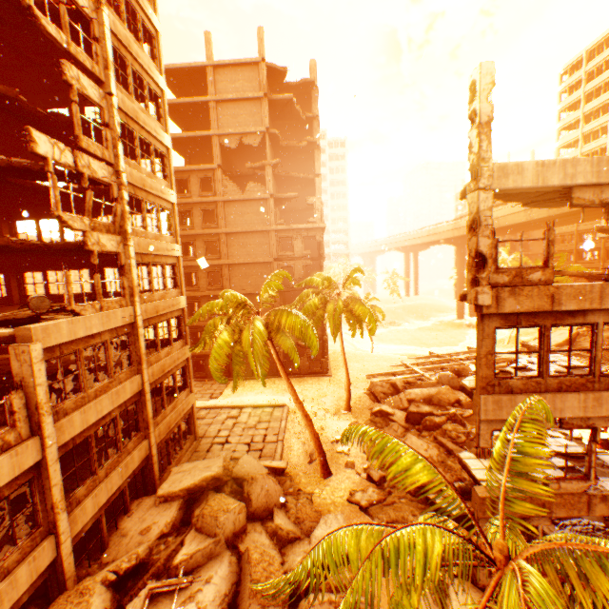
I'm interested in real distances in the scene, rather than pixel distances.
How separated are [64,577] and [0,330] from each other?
24.5 feet

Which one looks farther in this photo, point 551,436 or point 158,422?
point 158,422

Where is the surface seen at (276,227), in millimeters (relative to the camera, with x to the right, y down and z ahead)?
(-2793, -7622, 30297)

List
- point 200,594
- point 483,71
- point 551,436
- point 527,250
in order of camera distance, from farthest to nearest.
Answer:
point 527,250
point 551,436
point 200,594
point 483,71

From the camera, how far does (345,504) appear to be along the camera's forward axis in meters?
13.7

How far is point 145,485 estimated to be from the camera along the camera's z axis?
1407 centimetres

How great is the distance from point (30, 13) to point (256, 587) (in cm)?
1581

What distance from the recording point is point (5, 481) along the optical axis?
24.6 ft

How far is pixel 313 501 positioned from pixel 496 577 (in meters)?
11.5

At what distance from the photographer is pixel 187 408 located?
17953mm

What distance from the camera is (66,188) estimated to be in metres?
15.2

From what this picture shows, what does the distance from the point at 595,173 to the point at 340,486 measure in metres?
15.2

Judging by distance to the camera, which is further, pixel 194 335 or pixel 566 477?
pixel 194 335

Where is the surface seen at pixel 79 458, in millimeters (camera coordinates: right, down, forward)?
(-9290, 6344, 12570)

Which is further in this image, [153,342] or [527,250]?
[527,250]

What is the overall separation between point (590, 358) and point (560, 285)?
7.62 feet

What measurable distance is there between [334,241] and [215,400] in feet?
188

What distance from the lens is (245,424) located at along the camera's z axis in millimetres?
21391

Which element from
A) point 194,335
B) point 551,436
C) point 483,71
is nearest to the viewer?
point 483,71

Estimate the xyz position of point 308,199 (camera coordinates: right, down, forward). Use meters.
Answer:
(0.43, -10.45, 30.25)

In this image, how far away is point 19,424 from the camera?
804 centimetres

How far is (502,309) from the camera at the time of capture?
8156 mm

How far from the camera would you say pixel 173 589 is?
29.0 feet
